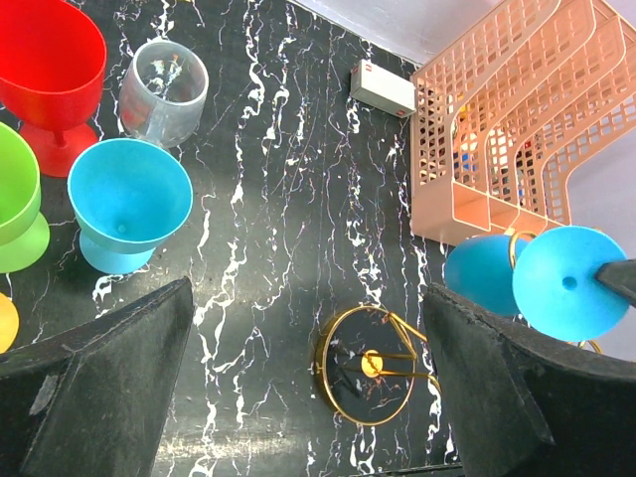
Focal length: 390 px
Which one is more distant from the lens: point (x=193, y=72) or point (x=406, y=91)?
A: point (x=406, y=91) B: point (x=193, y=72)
A: point (x=406, y=91)
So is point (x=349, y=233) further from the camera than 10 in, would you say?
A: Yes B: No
A: Yes
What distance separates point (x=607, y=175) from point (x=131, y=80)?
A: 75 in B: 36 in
B: 36 in
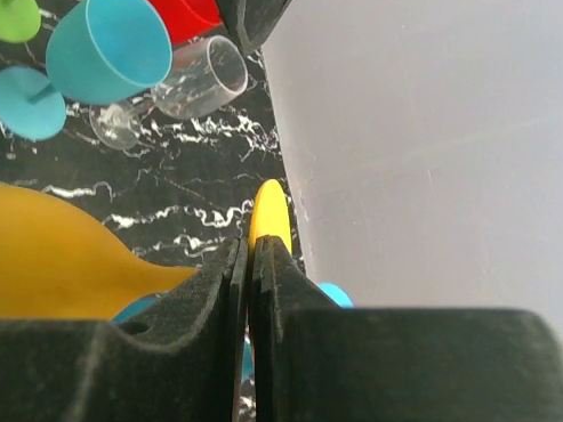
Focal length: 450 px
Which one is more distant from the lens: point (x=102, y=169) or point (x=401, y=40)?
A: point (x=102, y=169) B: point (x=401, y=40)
B: point (x=401, y=40)
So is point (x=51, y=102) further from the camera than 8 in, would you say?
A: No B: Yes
B: Yes
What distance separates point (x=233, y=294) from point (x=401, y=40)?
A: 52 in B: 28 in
B: 28 in
